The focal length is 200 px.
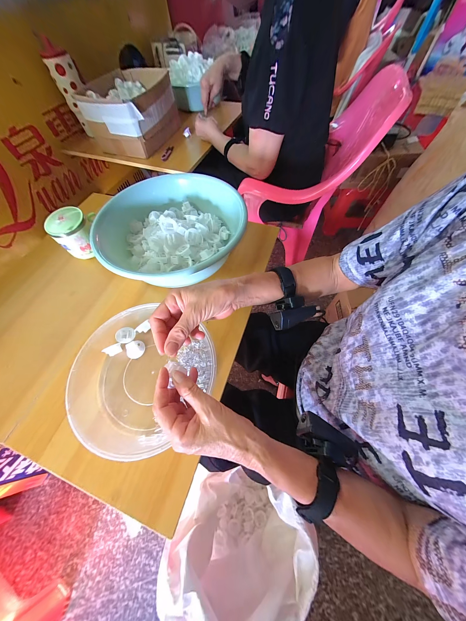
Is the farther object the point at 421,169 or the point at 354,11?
the point at 354,11

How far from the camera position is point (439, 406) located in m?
0.151

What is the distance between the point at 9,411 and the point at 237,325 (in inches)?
16.10

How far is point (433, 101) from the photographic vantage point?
0.943 metres

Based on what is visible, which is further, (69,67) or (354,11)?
(354,11)

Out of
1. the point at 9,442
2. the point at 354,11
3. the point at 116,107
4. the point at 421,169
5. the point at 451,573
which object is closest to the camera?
the point at 451,573

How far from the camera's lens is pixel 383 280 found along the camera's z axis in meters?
0.268

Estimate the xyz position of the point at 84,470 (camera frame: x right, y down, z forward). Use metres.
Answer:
(-0.210, 0.226, 0.276)

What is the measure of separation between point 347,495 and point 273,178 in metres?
0.784

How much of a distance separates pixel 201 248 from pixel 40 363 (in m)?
0.386

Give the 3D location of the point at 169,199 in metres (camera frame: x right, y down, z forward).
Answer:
(-0.158, -0.275, 0.485)

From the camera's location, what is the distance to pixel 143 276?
12.62 inches

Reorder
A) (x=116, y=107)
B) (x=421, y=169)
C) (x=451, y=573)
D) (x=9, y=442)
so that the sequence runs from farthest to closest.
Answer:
(x=421, y=169)
(x=116, y=107)
(x=9, y=442)
(x=451, y=573)

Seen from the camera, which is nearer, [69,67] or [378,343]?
[378,343]

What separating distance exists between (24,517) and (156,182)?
1.132m

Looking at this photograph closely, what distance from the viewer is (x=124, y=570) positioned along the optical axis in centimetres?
58.6

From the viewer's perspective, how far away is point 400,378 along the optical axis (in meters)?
0.187

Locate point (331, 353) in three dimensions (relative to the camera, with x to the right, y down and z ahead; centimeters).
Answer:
(18.4, 8.0, 36.5)

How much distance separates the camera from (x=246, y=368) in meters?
0.550

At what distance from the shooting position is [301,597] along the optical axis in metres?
0.392

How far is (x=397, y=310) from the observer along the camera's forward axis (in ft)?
0.642

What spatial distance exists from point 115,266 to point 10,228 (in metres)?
0.772

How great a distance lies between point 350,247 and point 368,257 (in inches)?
1.63
